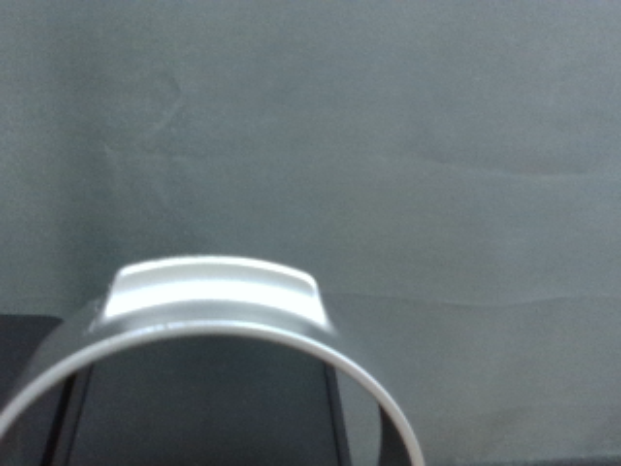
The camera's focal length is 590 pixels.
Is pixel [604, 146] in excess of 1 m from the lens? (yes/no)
no

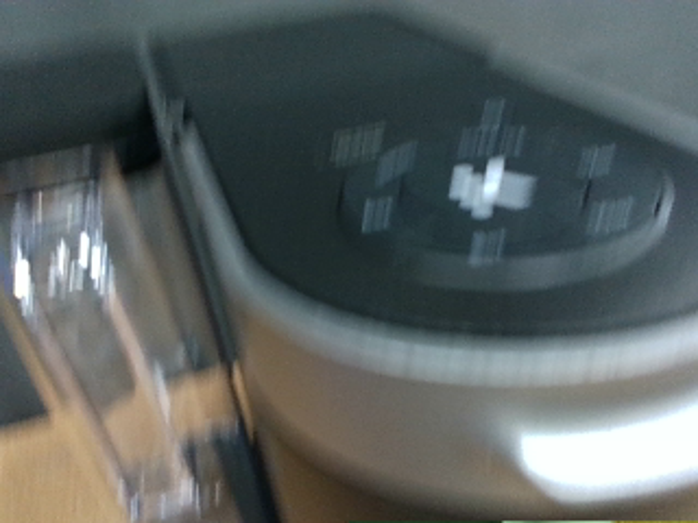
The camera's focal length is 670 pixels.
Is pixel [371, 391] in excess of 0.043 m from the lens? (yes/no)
yes

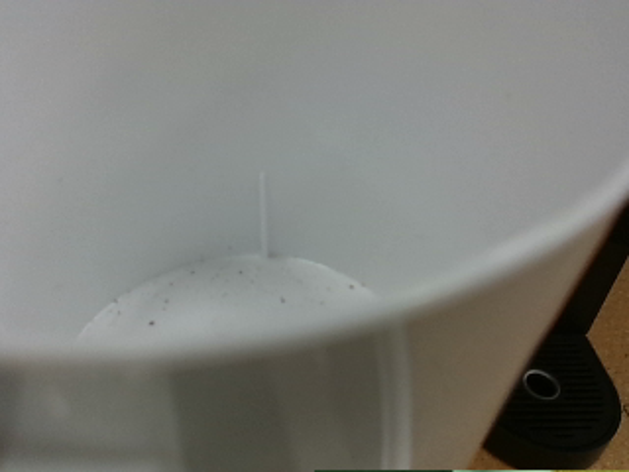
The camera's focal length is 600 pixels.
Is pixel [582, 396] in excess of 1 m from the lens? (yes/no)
no

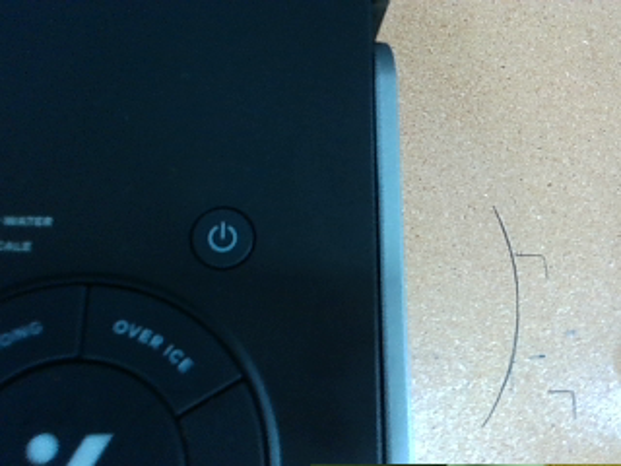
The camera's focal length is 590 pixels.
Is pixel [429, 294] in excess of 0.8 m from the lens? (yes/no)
no

